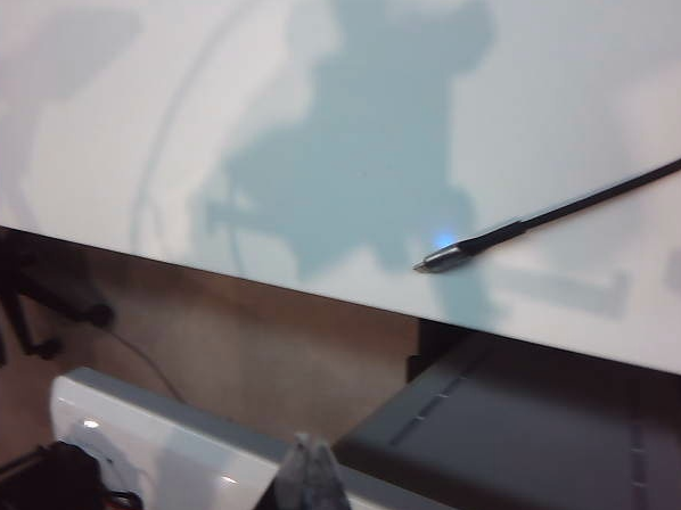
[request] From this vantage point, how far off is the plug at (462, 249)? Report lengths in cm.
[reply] 21.7
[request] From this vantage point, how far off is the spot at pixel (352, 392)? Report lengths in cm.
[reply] 127.9
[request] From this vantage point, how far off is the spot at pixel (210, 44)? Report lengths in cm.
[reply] 26.7
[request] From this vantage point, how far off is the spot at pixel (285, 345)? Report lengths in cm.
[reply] 136.2
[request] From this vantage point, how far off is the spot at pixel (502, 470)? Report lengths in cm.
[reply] 48.8
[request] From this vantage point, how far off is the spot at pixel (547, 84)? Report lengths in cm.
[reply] 19.0
